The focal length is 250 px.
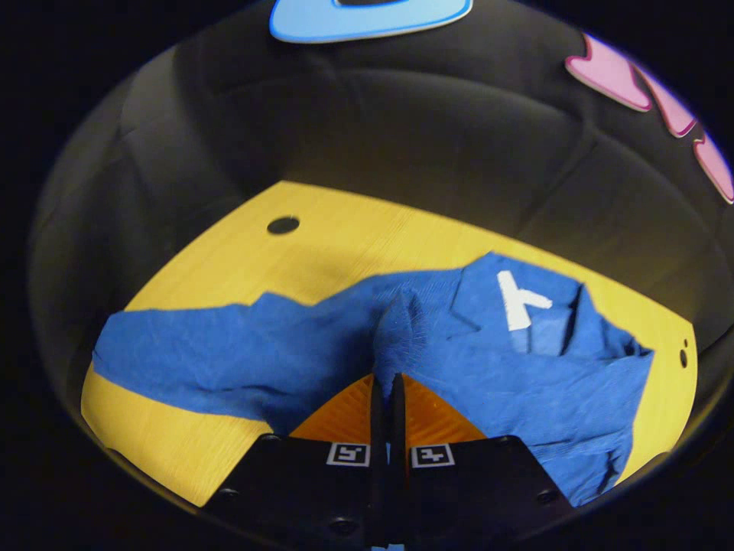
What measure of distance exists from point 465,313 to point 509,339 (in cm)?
5.9

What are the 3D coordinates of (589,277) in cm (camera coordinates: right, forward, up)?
(36.8, 28.4, 0.0)

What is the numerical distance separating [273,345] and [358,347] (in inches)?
3.34

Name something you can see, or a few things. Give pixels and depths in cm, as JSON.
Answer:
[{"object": "yellow worktop", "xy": [216, 260], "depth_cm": 32.2}, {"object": "white tag", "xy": [518, 298], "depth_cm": 25.0}, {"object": "blue garment", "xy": [507, 367], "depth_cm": 18.9}]

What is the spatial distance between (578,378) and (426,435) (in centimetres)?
22.7

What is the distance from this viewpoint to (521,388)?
174 mm

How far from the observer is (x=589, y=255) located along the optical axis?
28.0 cm

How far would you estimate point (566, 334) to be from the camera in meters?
0.211

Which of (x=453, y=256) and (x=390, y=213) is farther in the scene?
(x=390, y=213)

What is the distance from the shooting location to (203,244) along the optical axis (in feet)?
1.155

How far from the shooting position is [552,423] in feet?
0.461

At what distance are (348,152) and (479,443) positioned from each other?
1.344 feet

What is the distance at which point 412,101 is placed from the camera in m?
0.234

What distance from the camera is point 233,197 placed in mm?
478

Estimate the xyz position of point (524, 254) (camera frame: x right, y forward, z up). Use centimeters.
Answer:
(24.1, 32.0, 3.9)

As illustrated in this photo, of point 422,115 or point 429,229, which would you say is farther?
point 429,229

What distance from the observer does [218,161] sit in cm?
38.7

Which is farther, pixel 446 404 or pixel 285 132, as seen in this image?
pixel 285 132
